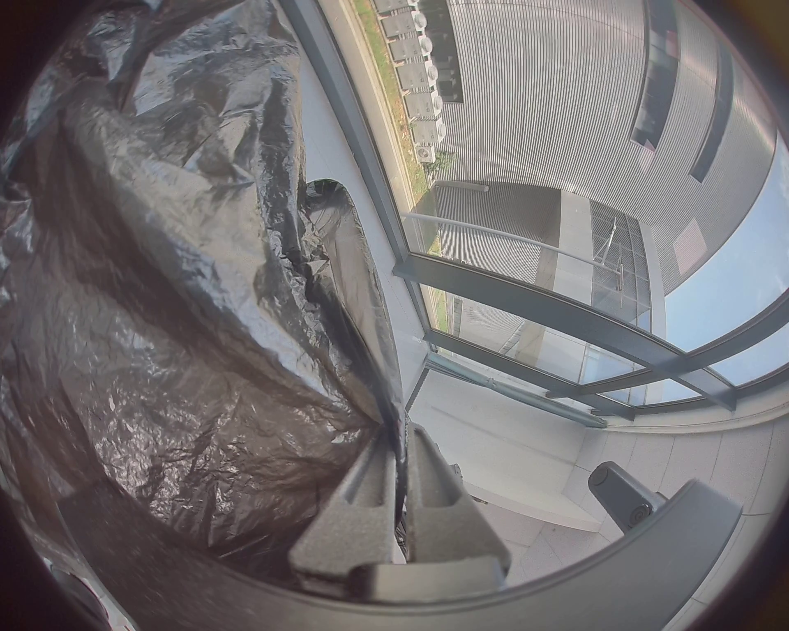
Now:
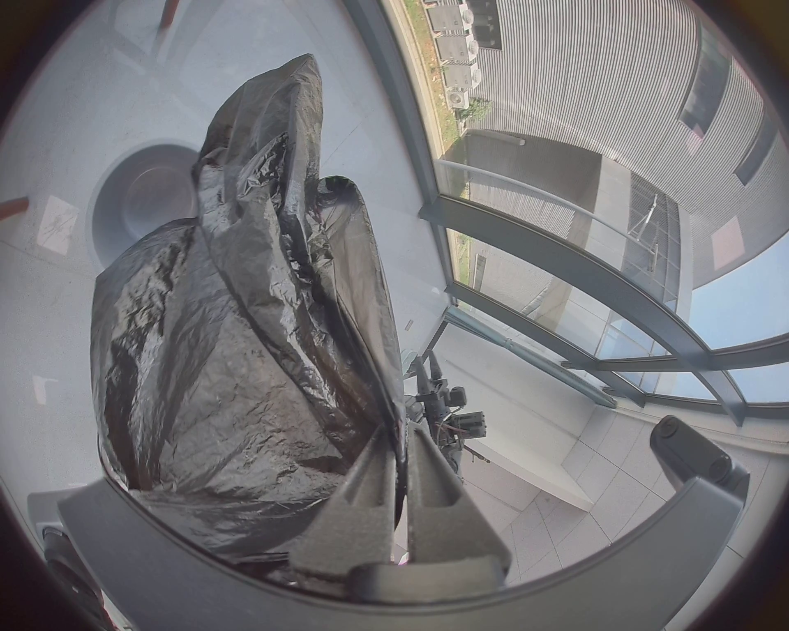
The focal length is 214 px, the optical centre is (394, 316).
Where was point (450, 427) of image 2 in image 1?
hidden
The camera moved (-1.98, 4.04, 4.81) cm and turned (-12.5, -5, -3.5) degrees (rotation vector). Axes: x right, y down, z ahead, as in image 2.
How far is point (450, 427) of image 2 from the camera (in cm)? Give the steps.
Same point in image 1: hidden, so can't triangulate
Estimated depth ≈ 41.3 cm
